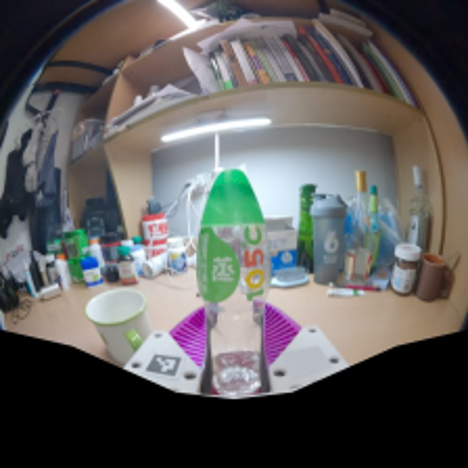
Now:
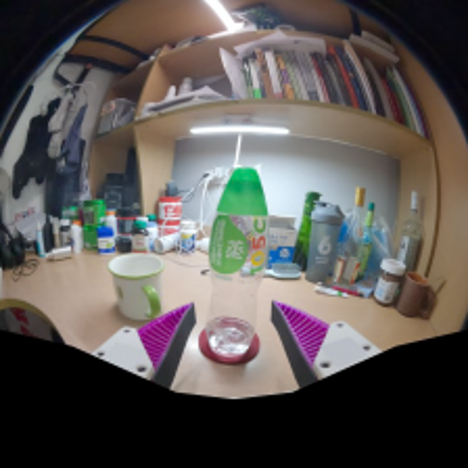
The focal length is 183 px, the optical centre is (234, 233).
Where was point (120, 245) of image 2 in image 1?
[108, 275]
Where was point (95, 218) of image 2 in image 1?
[77, 250]
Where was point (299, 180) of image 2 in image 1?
[290, 173]
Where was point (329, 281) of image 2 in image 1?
[340, 279]
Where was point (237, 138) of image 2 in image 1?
[214, 139]
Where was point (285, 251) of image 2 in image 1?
[287, 255]
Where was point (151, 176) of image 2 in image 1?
[130, 195]
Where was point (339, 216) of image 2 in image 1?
[342, 206]
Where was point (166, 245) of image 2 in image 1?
[155, 269]
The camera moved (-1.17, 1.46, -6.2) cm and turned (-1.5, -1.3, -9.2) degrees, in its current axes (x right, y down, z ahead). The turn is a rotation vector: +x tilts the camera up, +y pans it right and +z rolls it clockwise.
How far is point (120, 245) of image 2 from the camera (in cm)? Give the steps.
In image 1: (108, 275)
Lens distortion: too large to triangulate
Depth: about 52.7 cm
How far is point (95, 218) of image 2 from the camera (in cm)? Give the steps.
In image 1: (77, 250)
Lens distortion: too large to triangulate
Depth: about 47.3 cm
